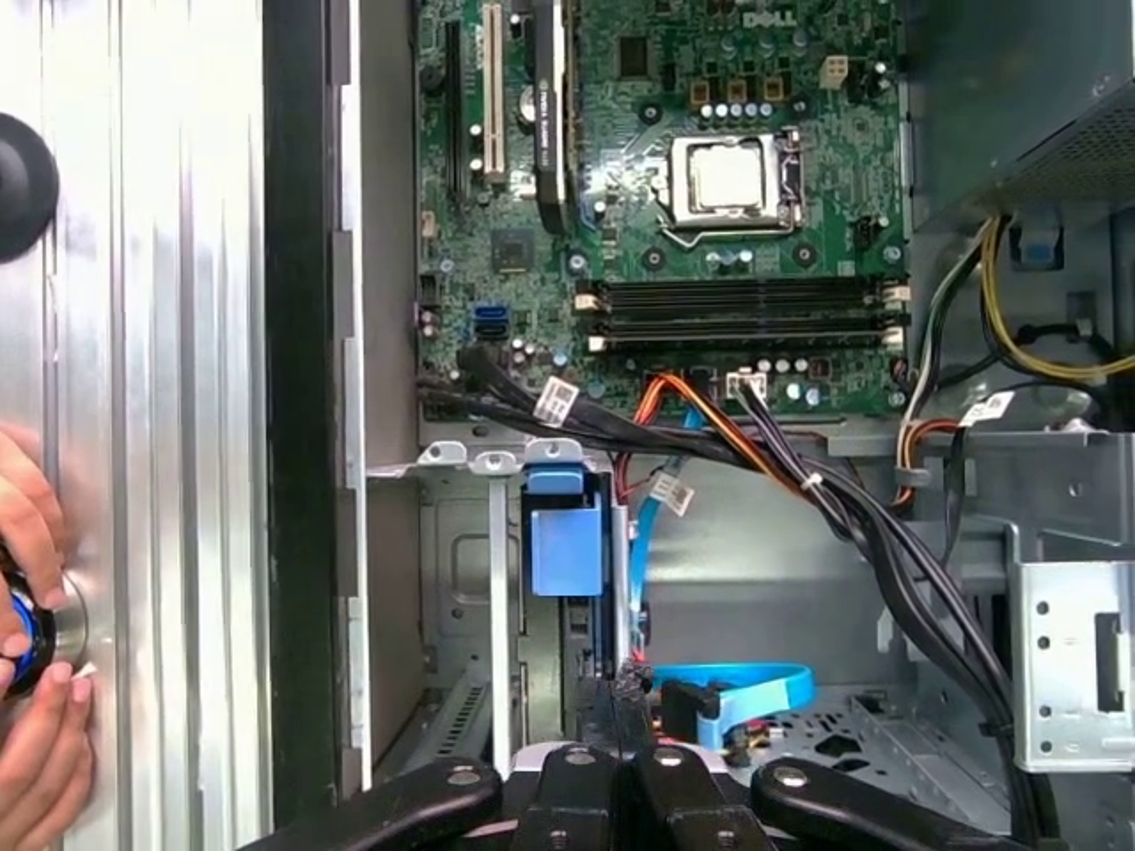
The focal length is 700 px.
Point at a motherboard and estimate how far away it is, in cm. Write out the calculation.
Position in the image: (660, 181)
Edge pixels: (421, 208), (901, 208)
Apparent span = 901 - 421 = 480 px
True span ≈ 24.2 cm
Distance = focal length · true span / apparent span = 700 · 24.2 / 480 = 35.3 cm
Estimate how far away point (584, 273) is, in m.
0.35
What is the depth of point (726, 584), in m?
0.37
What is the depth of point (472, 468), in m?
0.21
